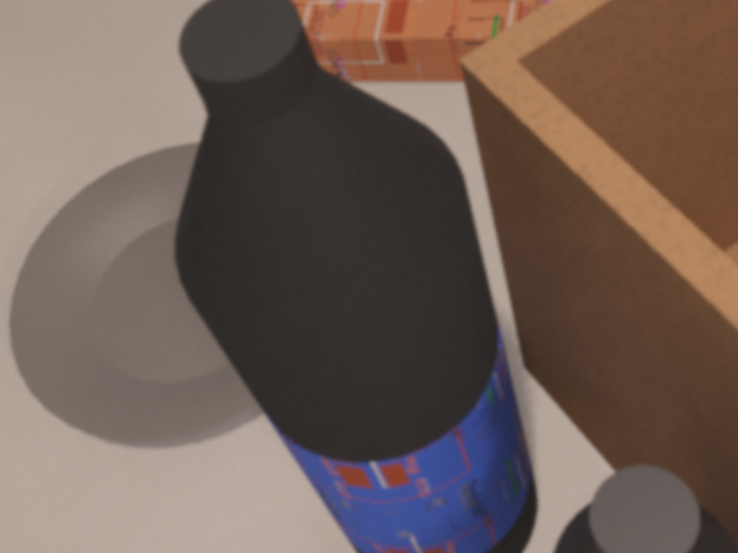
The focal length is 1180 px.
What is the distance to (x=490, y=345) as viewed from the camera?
38.0 cm

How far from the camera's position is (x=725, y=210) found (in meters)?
0.54

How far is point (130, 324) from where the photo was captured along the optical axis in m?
0.62

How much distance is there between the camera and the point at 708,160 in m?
0.49

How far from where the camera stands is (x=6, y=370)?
62.4cm

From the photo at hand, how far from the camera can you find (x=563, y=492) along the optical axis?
526 mm

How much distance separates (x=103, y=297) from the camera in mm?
631

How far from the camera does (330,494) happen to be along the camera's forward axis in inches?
16.79
